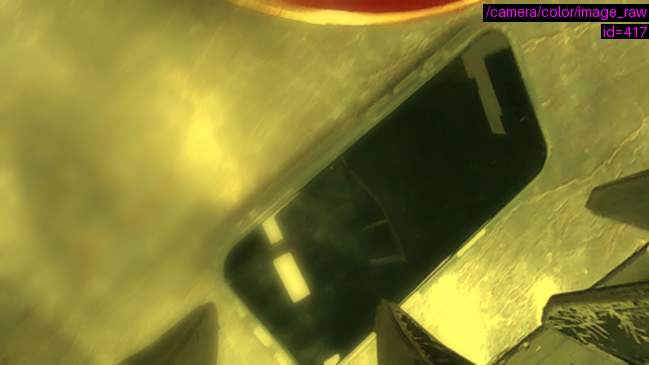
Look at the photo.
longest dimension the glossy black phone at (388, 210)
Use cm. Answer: My estimate is 14.4 cm.
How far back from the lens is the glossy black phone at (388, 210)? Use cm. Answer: Close to 19.9 cm.
